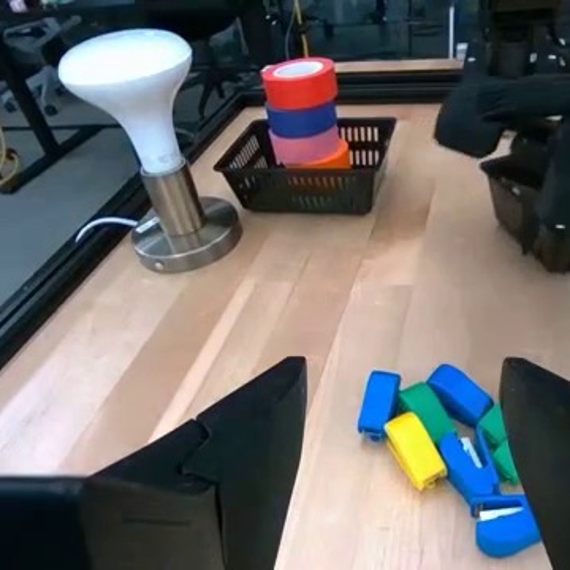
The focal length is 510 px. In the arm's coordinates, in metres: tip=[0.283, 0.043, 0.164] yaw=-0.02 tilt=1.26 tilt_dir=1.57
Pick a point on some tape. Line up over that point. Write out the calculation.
Tape: at (298, 79)
Where the gripper would land: below the image
Error right in the image: about -0.058 m
Error up in the image: about 0.363 m
Image right, in the arm's axes = (cos(yaw), sin(yaw)) = (cos(-0.02), sin(-0.02)) = (1.000, -0.020)
Image up, in the arm's axes = (-sin(yaw), cos(yaw)) = (0.020, 1.000)
Move = error right * image right + error up * image up = -0.058 * (1.000, -0.020) + 0.363 * (0.020, 1.000) = (-0.051, 0.364) m
Goal = tip + move = (0.283, 0.043) + (-0.051, 0.364) = (0.232, 0.407) m
Length of the move = sqrt((-0.051)^2 + 0.364^2) = 0.368 m
Lined up already (within 0.02 m)? 0.368 >= 0.02, so no
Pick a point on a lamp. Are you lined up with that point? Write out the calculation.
Lamp: at (122, 70)
Where the gripper would land: below the image
Error right in the image: about -0.171 m
Error up in the image: about 0.299 m
Image right, in the arm's axes = (cos(yaw), sin(yaw)) = (cos(-0.02), sin(-0.02)) = (1.000, -0.020)
Image up, in the arm's axes = (-sin(yaw), cos(yaw)) = (0.020, 1.000)
Move = error right * image right + error up * image up = -0.171 * (1.000, -0.020) + 0.299 * (0.020, 1.000) = (-0.165, 0.302) m
Goal = tip + move = (0.283, 0.043) + (-0.165, 0.302) = (0.118, 0.345) m
Length of the move = sqrt((-0.165)^2 + 0.302^2) = 0.344 m
Lined up (within 0.02 m)? 0.344 >= 0.02, so no
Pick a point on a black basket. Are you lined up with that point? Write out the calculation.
Black basket: at (274, 189)
Where the gripper would land: below the image
Error right in the image: about -0.095 m
Error up in the image: about 0.360 m
Image right, in the arm's axes = (cos(yaw), sin(yaw)) = (cos(-0.02), sin(-0.02)) = (1.000, -0.020)
Image up, in the arm's axes = (-sin(yaw), cos(yaw)) = (0.020, 1.000)
Move = error right * image right + error up * image up = -0.095 * (1.000, -0.020) + 0.360 * (0.020, 1.000) = (-0.088, 0.362) m
Goal = tip + move = (0.283, 0.043) + (-0.088, 0.362) = (0.195, 0.405) m
Length of the move = sqrt((-0.088)^2 + 0.362^2) = 0.373 m
Lined up (within 0.02 m)? 0.373 >= 0.02, so no
